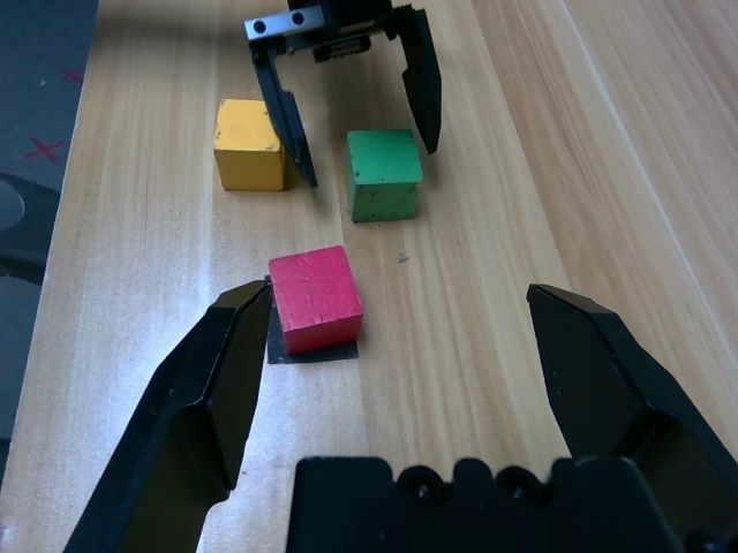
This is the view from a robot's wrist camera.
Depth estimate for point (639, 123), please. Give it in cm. Depth: 36.4 centimeters.
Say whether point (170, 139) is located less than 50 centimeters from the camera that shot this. yes
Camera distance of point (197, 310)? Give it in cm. It's roughly 25.9 centimeters from the lens.
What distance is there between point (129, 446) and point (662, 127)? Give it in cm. It comes to 43.3 centimeters.
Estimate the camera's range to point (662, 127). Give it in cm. Roughly 36.5 centimeters.
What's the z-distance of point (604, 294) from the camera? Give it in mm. The camera is 284 millimeters from point (604, 294).
